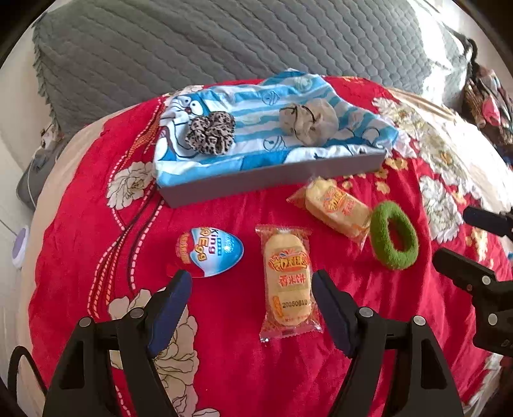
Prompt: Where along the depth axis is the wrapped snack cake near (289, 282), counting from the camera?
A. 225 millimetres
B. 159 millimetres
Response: B.

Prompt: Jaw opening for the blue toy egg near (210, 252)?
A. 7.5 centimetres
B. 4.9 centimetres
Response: B.

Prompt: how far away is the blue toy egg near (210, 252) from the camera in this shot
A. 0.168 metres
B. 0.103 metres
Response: A.

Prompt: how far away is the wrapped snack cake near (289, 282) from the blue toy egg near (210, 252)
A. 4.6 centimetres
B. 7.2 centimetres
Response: B.

